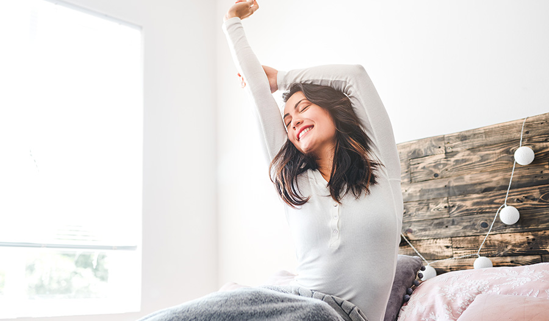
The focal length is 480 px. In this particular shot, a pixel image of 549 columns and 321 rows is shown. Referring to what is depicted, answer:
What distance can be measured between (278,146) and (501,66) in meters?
1.24

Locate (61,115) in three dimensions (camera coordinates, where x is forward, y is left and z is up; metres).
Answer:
(2.62, 1.15, 0.25)

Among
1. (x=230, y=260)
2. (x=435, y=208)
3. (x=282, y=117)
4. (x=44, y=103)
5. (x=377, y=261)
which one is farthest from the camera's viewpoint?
(x=230, y=260)

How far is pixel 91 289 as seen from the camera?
262cm

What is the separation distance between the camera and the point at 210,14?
3412 millimetres

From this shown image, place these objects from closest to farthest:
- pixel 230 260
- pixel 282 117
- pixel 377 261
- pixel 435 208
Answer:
1. pixel 377 261
2. pixel 282 117
3. pixel 435 208
4. pixel 230 260

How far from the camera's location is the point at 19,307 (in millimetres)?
2324

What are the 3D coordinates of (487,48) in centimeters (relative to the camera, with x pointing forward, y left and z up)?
(204, -90, 47)

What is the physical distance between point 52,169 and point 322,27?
5.39 feet

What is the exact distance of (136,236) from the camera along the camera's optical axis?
2.76 meters

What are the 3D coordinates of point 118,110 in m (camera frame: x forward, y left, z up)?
(2.85, 0.92, 0.30)

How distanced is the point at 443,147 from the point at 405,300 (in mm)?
716

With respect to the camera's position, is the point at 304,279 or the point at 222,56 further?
the point at 222,56

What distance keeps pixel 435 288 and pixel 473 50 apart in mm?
1062

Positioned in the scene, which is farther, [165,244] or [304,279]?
[165,244]

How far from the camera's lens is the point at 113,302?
267cm

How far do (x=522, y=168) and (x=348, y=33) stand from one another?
3.79ft

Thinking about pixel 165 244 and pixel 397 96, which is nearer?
pixel 397 96

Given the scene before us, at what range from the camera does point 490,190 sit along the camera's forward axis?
74.9 inches

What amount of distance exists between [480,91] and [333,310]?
1538 mm

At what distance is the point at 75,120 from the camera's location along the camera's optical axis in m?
2.67

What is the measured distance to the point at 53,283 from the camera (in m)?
2.48

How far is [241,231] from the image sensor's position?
299 cm
